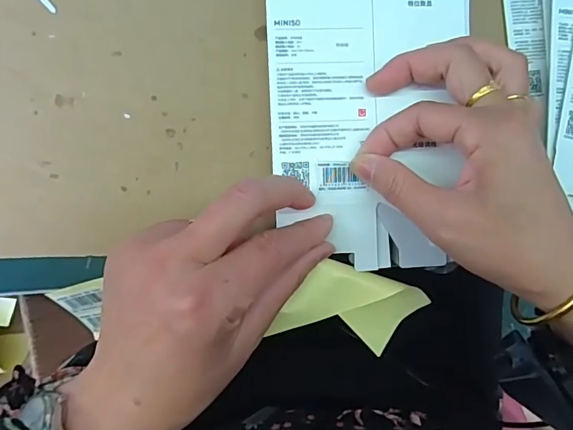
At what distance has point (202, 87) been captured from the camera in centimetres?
28.3

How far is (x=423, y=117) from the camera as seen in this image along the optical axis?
225mm

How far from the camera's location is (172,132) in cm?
28.3

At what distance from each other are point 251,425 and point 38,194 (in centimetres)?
19.3

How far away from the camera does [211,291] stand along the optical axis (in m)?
0.197

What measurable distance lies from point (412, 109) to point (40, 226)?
224 mm

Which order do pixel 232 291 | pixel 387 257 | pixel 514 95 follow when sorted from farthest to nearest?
pixel 387 257
pixel 514 95
pixel 232 291

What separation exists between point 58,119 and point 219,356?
0.172 meters

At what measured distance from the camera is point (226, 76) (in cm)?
28.4

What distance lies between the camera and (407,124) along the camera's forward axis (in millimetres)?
233

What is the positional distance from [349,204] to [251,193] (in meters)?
0.077

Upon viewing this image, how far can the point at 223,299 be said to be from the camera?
19.9 centimetres

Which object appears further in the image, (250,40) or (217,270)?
(250,40)

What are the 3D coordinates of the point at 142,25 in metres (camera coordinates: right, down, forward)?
(-0.087, -0.117, 0.278)

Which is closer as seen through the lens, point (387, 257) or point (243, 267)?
point (243, 267)

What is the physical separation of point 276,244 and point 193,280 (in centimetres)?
4.3

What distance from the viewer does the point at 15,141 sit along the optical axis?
0.910 feet

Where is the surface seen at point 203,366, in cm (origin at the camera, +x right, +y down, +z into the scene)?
(-3.5, 6.6, 20.7)

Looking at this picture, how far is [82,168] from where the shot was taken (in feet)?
0.927

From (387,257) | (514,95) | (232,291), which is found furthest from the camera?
(387,257)

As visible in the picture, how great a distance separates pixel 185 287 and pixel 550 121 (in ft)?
0.836

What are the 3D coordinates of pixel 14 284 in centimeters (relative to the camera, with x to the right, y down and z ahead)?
(-15.4, 3.9, 28.2)

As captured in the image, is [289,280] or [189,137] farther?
[189,137]
